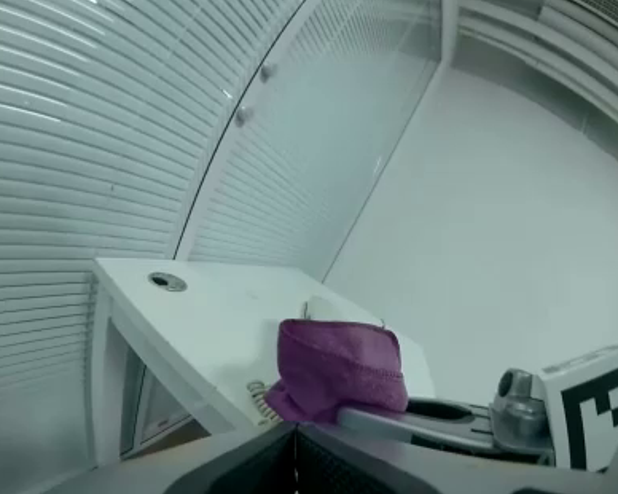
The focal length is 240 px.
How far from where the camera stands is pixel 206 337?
0.278m

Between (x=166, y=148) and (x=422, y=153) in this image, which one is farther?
(x=422, y=153)

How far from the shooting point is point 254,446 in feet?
0.215

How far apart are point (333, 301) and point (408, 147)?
44.25 inches

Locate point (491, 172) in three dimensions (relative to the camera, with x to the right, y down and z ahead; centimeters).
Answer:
(106.0, -48.2, 125.5)

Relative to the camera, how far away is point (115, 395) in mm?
347

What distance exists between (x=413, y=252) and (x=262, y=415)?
1.320 metres

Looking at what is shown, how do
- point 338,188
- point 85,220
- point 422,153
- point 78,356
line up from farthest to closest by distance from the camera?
point 422,153 → point 338,188 → point 78,356 → point 85,220

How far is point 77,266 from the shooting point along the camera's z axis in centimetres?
30.8

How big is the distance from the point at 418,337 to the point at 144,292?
4.483 ft

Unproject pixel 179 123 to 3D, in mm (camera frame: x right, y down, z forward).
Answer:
(-220, -224, 384)

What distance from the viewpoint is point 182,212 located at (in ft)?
1.528

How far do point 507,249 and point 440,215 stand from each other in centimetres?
43.1

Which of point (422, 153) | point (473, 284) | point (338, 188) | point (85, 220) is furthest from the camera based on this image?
point (422, 153)

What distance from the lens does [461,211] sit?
127.9 centimetres

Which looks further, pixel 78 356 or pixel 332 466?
pixel 78 356

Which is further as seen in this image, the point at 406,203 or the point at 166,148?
the point at 406,203

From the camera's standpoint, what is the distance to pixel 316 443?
0.071 meters

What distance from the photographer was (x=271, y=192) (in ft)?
2.300

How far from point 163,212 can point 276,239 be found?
445mm

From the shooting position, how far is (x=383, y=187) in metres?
1.436

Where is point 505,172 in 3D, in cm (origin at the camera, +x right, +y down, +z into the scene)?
(115.1, -49.4, 123.1)

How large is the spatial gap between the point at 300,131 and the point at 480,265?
1.178 metres
